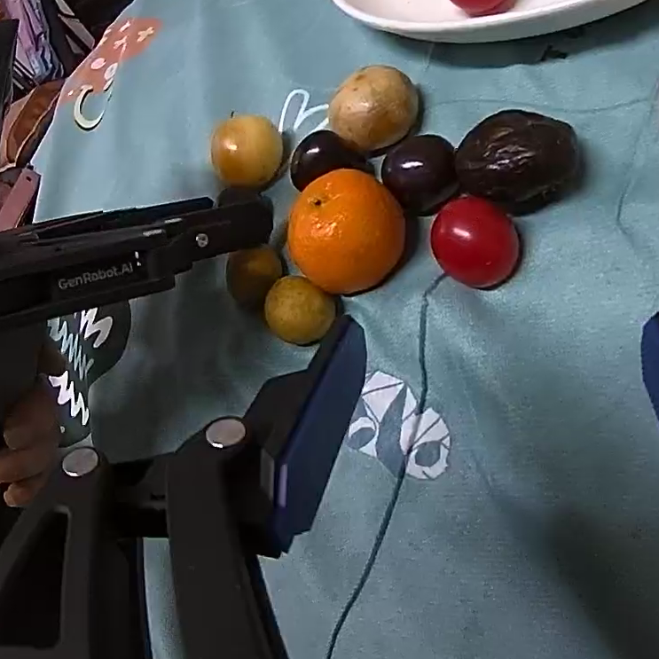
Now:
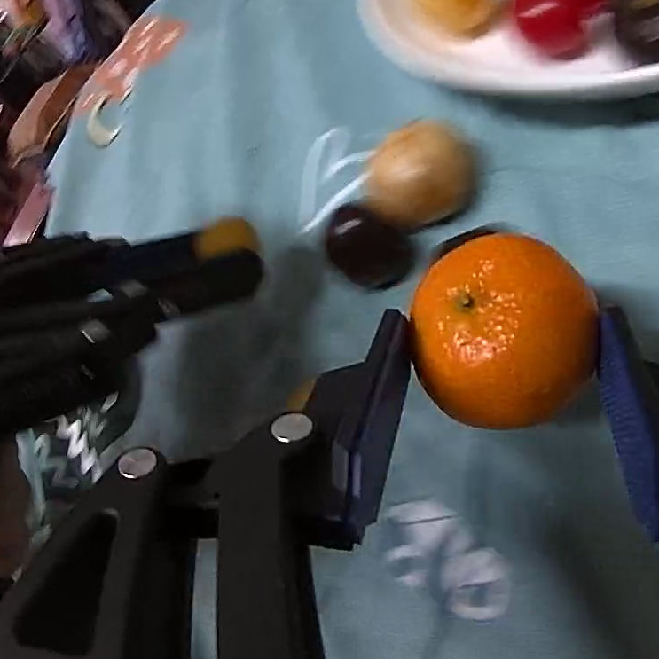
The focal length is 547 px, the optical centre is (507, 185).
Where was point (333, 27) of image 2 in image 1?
[298, 10]
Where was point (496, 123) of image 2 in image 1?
[434, 68]
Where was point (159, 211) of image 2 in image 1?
[143, 175]
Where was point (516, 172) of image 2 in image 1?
[452, 104]
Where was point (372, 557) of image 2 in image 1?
hidden
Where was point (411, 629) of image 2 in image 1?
[369, 498]
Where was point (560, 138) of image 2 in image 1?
[487, 76]
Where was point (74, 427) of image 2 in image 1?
[63, 379]
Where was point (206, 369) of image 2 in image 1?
[188, 298]
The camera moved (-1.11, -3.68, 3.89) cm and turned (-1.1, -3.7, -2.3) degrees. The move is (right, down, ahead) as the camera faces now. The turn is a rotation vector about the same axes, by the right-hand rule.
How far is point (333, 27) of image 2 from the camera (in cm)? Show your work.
Same point in image 1: (298, 10)
Lens distortion: too large to triangulate
Estimated depth ≈ 30.2 cm
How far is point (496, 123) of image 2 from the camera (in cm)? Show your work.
Same point in image 1: (434, 68)
Lens distortion: small
Without the rotation = (434, 68) rotated by (1.1, 3.7, 2.3) degrees = (474, 56)
Parallax in y = 56 - 123 = -67 px
Pixels from centre = 56 - 185 = -129 px
Depth = (focal length × move down - pixels from centre × move ahead) / parallax = (547 × (-3.68) - (-129) × 3.89) / (-67) = (-2012.96 - (-501.81)) / (-67) = -1511.15 / (-67) = 22.6 cm
